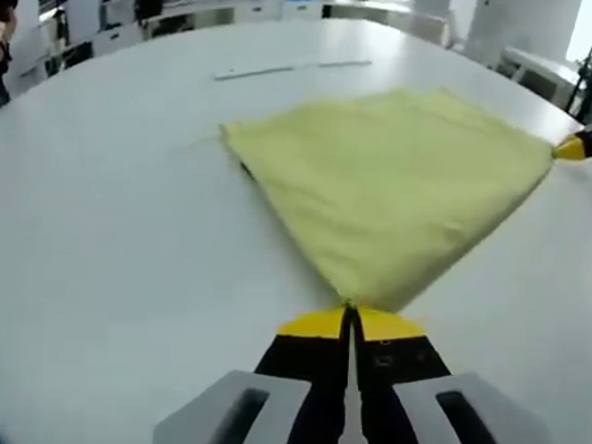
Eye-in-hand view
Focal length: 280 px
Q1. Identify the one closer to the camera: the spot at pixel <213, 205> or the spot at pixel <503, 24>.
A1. The spot at pixel <213, 205>

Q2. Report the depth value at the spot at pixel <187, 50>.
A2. Around 20.6 in

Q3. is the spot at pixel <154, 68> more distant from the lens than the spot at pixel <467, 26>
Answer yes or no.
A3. No

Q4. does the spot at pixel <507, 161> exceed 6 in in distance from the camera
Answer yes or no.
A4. Yes

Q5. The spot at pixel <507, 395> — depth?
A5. Around 3.8 in

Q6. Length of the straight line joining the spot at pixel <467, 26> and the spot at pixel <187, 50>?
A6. Around 173.7 in

